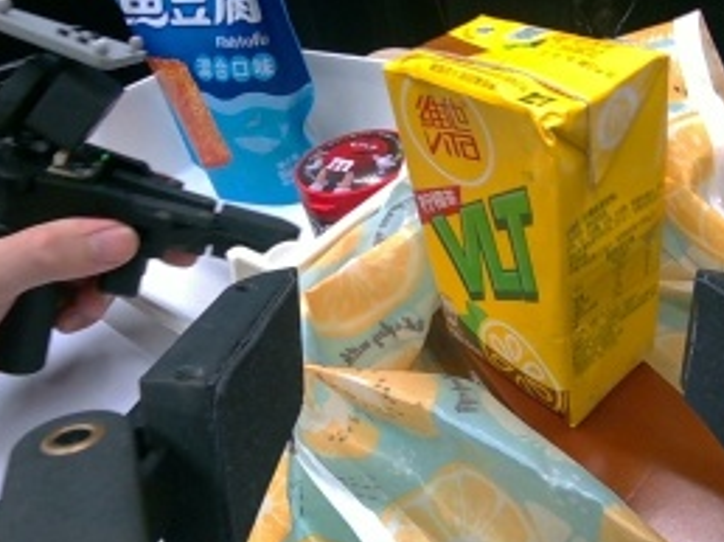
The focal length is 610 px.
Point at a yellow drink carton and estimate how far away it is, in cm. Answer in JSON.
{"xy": [534, 200], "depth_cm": 14.4}
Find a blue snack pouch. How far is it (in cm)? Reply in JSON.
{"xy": [220, 49], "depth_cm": 37.5}
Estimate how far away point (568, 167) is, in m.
0.135
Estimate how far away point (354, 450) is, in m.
0.202
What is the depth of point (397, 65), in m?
0.162
